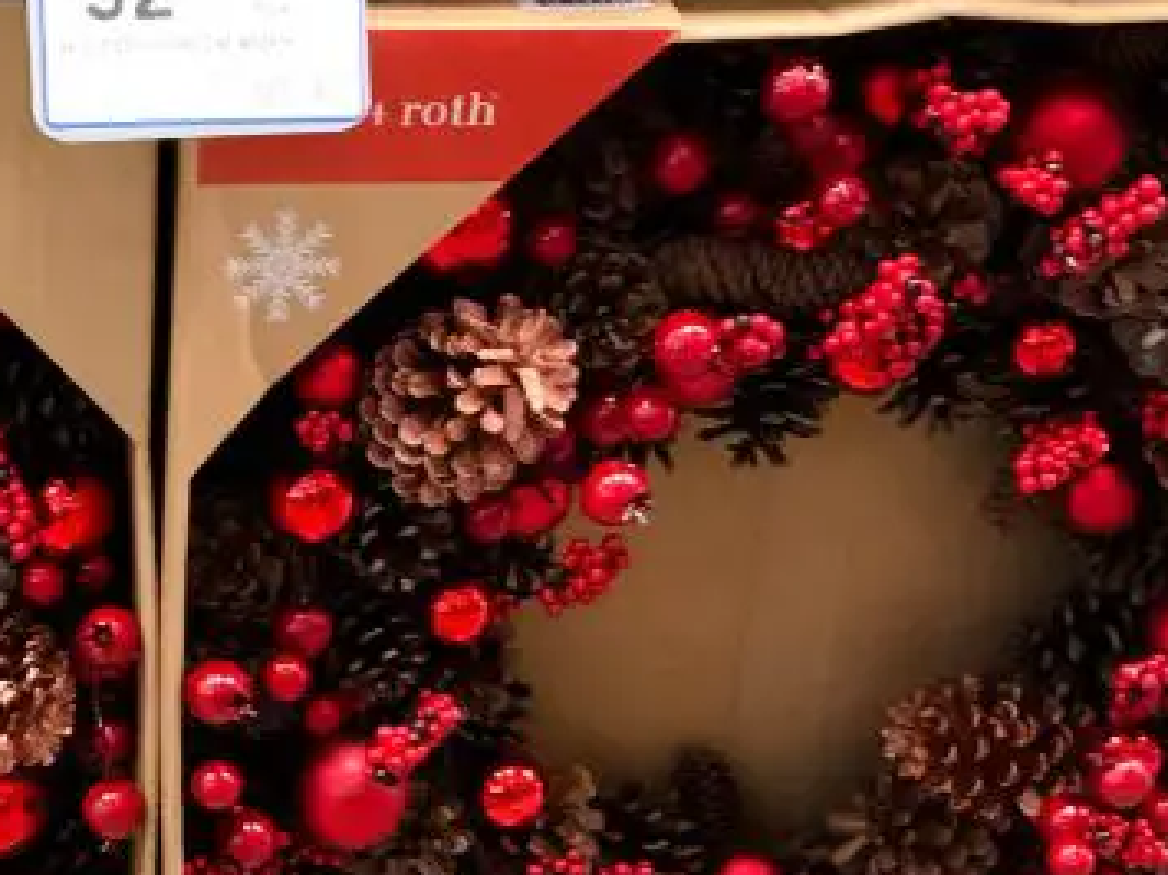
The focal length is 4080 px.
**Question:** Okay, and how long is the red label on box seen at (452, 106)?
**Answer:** Approximately 0.19 m.

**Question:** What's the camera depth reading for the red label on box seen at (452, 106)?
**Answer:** Approximately 1.62 m.

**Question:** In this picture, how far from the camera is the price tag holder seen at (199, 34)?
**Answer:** Approximately 1.59 m.

